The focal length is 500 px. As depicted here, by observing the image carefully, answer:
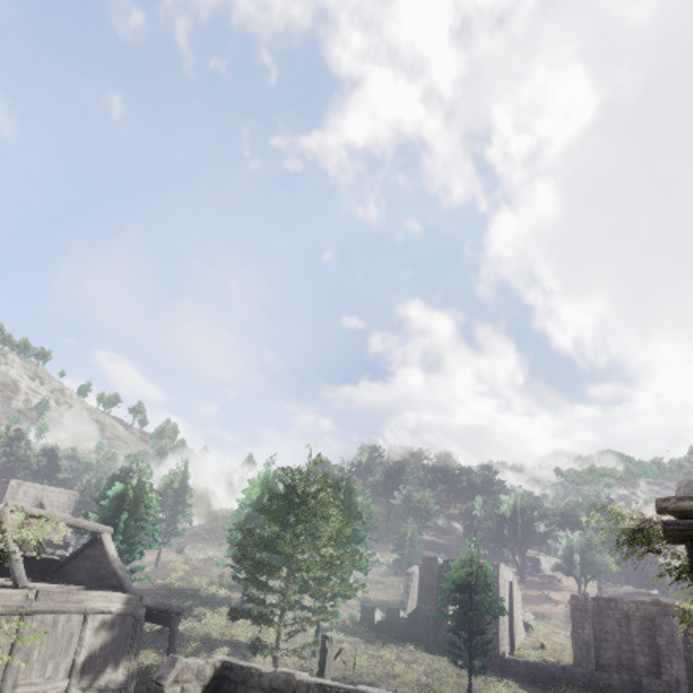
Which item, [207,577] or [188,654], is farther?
[207,577]

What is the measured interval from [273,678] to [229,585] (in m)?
43.7

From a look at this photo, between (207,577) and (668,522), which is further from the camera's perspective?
(207,577)

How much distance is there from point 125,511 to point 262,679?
2564 cm

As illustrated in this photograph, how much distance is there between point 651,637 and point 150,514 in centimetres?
3336

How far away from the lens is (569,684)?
3017 cm

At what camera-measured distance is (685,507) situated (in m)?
4.46

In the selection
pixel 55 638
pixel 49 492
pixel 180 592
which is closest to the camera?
pixel 55 638

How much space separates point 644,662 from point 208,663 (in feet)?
100

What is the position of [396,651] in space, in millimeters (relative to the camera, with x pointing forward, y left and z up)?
(32808, -3394, -20358)

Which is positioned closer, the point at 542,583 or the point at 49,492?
the point at 49,492

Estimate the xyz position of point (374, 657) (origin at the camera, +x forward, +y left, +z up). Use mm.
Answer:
(31431, -1846, -19856)

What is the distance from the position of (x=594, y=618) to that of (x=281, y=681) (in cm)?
2953

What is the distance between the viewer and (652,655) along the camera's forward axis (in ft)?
97.2

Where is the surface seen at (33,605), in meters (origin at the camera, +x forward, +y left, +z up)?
(19.26, 11.54, -9.71)

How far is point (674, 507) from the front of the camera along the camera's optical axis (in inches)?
178

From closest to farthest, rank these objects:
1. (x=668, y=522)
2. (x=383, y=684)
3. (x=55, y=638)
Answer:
(x=668, y=522) → (x=55, y=638) → (x=383, y=684)

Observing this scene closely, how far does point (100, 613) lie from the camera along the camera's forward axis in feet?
69.1

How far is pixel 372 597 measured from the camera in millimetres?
51947

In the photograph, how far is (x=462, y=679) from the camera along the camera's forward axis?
29.0 m

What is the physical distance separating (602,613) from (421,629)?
1256cm

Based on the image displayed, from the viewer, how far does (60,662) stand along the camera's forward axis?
19.6 m

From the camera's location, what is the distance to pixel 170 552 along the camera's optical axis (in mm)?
76894
